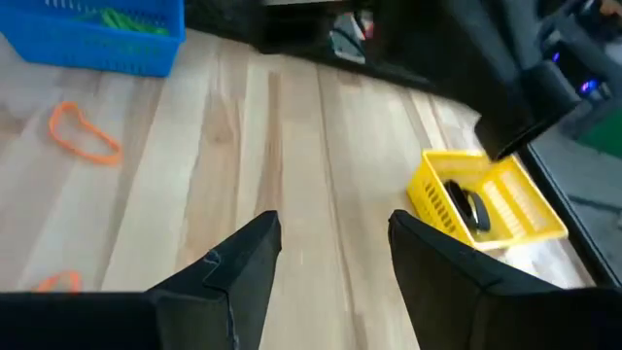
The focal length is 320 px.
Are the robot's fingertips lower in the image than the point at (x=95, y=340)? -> No.
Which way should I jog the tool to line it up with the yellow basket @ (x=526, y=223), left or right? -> I'd say right.
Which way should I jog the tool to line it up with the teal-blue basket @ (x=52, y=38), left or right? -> I'd say left.
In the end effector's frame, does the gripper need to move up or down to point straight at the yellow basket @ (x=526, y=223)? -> Go down.
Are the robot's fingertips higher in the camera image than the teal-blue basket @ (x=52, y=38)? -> No.
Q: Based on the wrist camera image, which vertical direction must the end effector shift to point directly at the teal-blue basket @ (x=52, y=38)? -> It's up.
